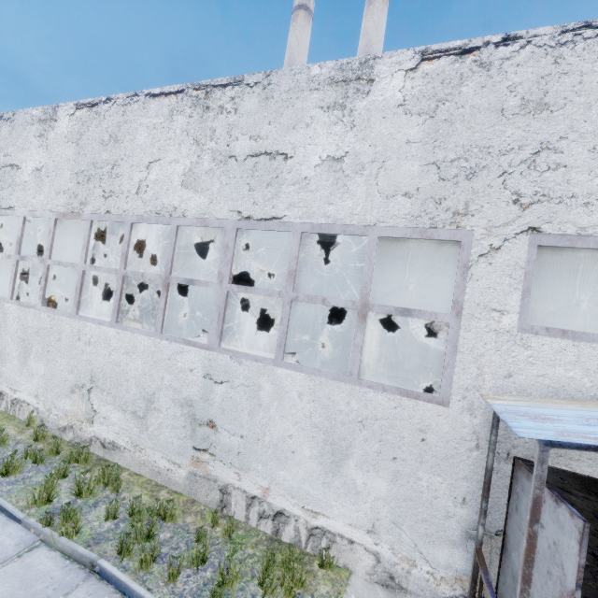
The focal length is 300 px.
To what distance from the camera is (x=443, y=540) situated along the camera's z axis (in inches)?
160

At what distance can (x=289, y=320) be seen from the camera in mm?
5152

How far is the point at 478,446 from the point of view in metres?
3.98

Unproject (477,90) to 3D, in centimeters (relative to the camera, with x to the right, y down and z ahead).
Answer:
(256, -298, 427)

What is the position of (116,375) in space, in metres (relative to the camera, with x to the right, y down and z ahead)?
(-3.89, 1.62, 6.36)

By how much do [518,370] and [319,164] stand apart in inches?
166

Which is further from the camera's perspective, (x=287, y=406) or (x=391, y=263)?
(x=391, y=263)

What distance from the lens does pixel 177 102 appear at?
6.26 metres

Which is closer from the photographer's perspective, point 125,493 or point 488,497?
point 488,497

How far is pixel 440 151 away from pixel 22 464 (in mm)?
9195

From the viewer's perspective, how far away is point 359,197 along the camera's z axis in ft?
15.6

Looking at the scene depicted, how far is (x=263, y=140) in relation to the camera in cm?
547

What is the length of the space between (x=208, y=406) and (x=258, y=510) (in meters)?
1.91

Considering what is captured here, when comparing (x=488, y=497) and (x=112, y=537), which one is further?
(x=112, y=537)

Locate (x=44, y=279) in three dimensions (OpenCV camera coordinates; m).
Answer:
(-6.36, -0.48, 7.47)

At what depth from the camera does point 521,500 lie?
11.8ft

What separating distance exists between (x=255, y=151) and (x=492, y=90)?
377cm

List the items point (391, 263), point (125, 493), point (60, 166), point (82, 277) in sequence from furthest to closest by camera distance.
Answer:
1. point (391, 263)
2. point (60, 166)
3. point (82, 277)
4. point (125, 493)

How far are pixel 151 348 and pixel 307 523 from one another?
13.9ft

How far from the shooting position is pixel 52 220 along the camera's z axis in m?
7.51

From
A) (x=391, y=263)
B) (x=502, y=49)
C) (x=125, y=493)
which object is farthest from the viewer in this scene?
(x=391, y=263)

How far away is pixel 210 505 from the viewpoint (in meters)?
5.35

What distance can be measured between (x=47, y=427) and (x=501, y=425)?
30.2 feet
